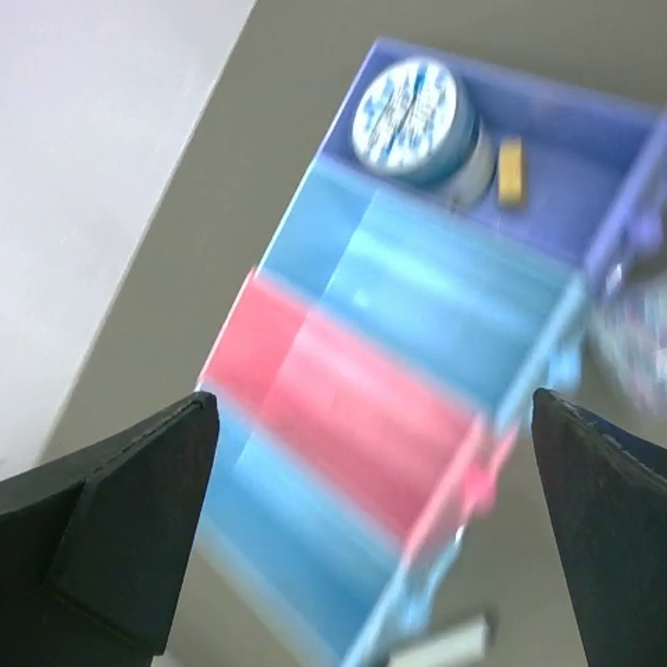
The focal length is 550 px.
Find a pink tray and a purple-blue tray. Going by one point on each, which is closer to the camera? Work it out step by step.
Pink tray: at (412, 455), depth: about 33.2 cm
Purple-blue tray: at (600, 152), depth: about 28.3 cm
Depths: 28.3 < 33.2
Closer: purple-blue tray
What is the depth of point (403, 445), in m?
0.34
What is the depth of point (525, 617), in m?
0.29
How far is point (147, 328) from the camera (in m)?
0.47
